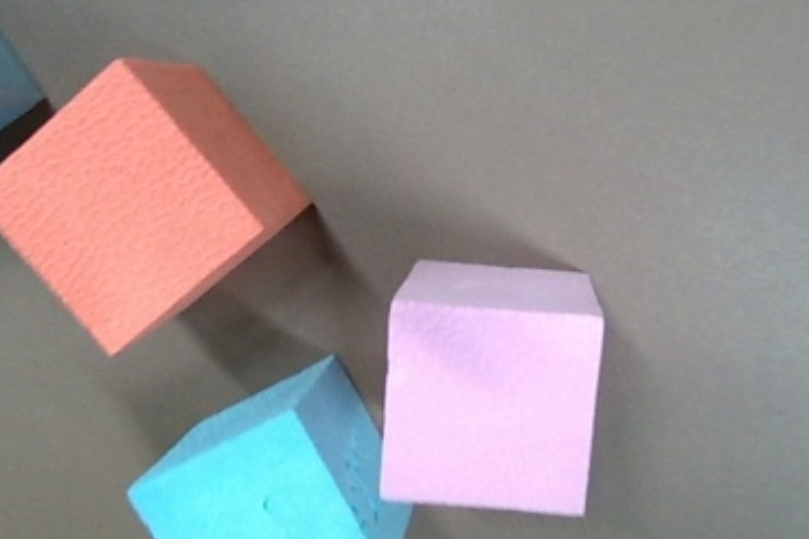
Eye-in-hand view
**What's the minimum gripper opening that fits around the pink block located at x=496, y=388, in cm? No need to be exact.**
roughly 6 cm

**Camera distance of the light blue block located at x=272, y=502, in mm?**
roughly 252 mm

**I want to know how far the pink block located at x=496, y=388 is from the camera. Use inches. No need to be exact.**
roughly 9 in

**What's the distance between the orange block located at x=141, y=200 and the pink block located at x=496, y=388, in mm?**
roughly 111 mm

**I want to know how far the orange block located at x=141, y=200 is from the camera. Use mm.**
roughly 233 mm

